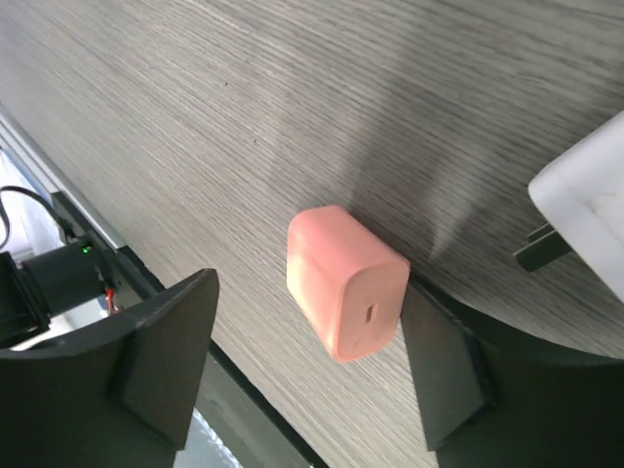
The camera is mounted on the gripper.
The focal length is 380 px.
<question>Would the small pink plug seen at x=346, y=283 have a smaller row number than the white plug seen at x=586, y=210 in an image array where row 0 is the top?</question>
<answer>no</answer>
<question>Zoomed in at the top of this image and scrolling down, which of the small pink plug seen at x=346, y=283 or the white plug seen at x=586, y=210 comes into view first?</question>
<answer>the white plug</answer>
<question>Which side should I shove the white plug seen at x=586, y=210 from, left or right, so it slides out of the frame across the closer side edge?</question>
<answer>left</answer>
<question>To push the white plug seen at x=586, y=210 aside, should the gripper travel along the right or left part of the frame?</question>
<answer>right</answer>
